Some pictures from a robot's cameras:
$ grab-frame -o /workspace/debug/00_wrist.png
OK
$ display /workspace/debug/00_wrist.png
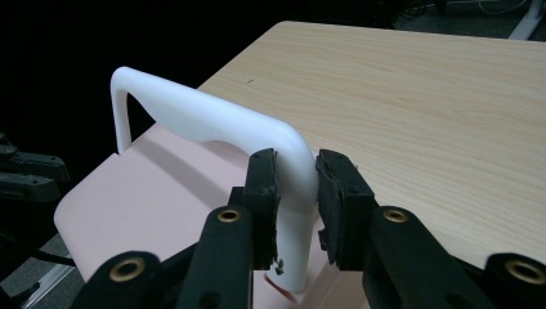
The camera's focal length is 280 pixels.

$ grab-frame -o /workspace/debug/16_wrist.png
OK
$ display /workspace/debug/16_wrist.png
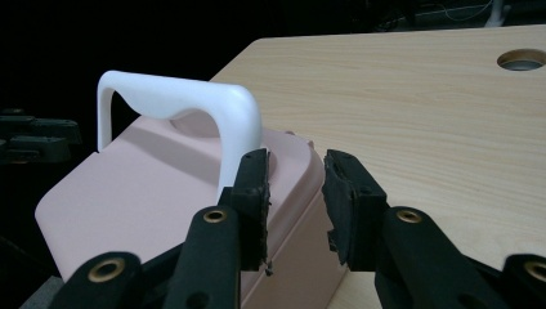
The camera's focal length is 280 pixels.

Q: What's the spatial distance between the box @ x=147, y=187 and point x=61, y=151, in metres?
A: 0.118 metres
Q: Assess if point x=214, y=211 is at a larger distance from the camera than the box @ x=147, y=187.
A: No
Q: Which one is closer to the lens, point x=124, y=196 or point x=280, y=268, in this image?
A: Point x=280, y=268
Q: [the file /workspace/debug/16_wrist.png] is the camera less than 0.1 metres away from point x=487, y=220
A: No
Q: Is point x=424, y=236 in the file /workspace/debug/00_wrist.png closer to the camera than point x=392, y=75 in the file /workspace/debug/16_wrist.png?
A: Yes
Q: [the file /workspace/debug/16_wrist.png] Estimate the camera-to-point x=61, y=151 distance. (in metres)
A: 0.255 metres
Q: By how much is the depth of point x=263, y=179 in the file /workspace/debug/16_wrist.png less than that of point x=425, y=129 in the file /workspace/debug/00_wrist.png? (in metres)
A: 0.267 metres
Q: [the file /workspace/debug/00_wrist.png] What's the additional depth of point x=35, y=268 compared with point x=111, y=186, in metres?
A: 0.972 metres
